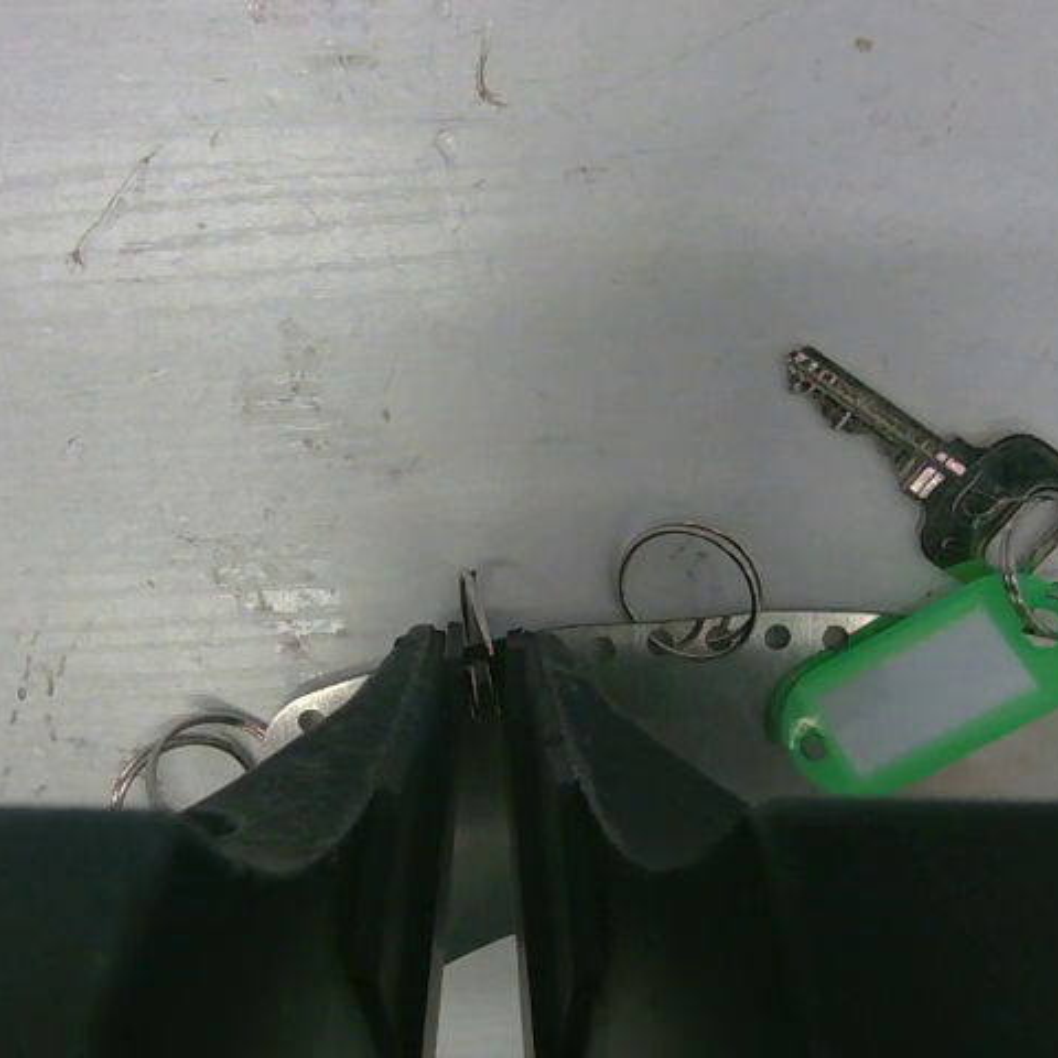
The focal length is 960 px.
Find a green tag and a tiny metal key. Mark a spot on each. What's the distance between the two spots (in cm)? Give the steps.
Green tag: pixel (937, 682), depth ≈ 14.8 cm
Tiny metal key: pixel (964, 479), depth ≈ 14.8 cm
Difference across the image ≈ 3.2 cm
Depth difference = 14.8 - 14.8 = 0.0 cm
Straight-line distance = √(difference across the image² + depth difference²) = √(3.2² + 0.0²) = 3.2 cm
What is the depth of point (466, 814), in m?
0.161
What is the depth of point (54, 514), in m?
0.150
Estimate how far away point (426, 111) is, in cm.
13.8
